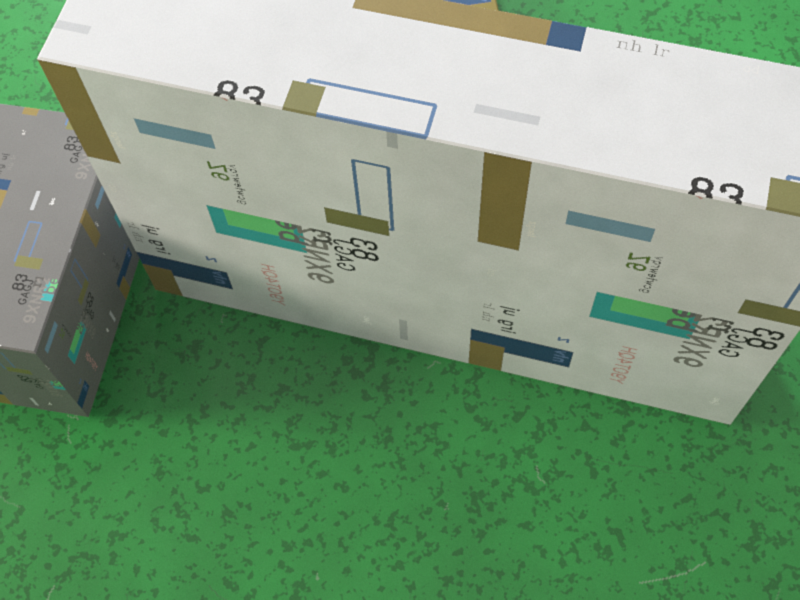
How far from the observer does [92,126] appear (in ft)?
1.386

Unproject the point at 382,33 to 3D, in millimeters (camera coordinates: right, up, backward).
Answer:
(-6, 95, -389)

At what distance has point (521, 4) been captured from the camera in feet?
2.072

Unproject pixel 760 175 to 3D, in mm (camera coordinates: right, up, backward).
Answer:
(119, 41, -359)

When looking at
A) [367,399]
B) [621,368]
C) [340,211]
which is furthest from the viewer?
[367,399]

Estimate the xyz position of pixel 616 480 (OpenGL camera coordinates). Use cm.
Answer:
(10.1, -8.4, -50.6)

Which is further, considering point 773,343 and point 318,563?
point 318,563

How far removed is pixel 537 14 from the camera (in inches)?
24.73

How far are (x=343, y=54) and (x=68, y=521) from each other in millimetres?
261

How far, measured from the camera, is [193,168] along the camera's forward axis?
43.1cm

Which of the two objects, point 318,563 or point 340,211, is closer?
point 340,211

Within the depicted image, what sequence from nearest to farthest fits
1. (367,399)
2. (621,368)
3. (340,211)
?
(340,211) → (621,368) → (367,399)

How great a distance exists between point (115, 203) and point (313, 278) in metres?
0.093

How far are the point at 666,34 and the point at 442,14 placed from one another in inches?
10.60

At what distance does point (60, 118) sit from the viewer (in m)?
0.508

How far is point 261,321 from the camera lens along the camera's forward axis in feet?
1.795

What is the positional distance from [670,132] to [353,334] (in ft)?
0.720

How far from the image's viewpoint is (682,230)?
14.88 inches

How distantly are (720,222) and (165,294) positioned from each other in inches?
11.67

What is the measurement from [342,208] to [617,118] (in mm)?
115

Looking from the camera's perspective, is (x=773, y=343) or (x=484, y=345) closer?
(x=773, y=343)

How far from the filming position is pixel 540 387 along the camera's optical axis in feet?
1.731

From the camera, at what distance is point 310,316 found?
1.750ft
